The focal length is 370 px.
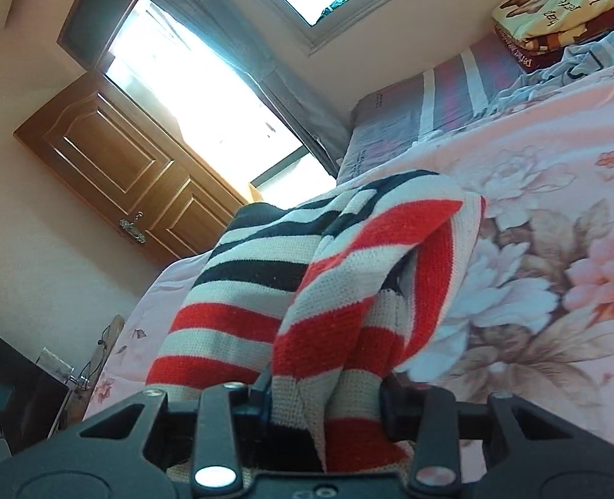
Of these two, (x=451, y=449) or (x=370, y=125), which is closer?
(x=451, y=449)

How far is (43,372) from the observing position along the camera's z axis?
137.7 centimetres

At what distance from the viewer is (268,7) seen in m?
1.655

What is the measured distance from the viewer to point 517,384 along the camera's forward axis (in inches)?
7.43

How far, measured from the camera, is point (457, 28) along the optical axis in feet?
4.628

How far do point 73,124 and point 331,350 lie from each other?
250.6 cm

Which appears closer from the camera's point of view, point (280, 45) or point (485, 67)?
point (485, 67)

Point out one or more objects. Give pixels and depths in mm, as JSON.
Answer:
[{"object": "striped sweater", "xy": [337, 293], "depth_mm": 107}, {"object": "wooden door", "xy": [136, 177], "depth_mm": 2186}]

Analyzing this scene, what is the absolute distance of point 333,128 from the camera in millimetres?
1914

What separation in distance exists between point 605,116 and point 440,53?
61.05 inches

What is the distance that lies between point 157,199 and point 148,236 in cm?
25.4

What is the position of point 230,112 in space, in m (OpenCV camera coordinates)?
(-0.639, -1.140, 2.910)

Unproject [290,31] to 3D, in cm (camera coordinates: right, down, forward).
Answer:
(-10.1, -114.9, 172.6)

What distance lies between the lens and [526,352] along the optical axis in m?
0.199

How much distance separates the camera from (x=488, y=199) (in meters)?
0.311

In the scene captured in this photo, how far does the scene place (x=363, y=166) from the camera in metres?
1.287

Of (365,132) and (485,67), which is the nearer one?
(485,67)

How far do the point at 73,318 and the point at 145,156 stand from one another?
44.21 inches
